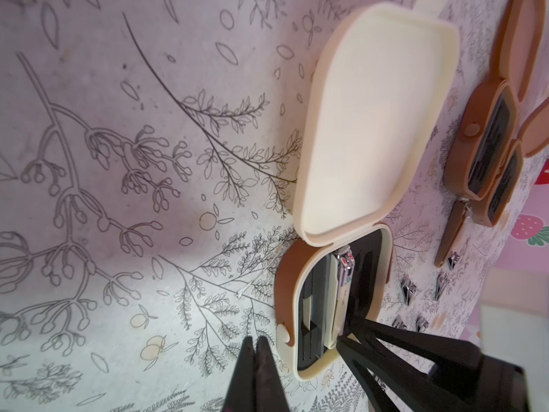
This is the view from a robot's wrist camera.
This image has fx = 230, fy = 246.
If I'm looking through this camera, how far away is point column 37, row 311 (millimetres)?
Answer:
Approximately 78 mm
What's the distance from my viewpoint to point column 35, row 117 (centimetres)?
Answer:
Approximately 6.7 cm
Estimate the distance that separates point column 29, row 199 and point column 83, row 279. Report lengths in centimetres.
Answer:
Approximately 3.3 cm
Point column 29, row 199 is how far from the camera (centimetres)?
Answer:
Approximately 7.0 cm
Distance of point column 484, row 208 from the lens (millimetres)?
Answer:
Approximately 326 mm
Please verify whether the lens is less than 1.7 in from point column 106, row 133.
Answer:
No
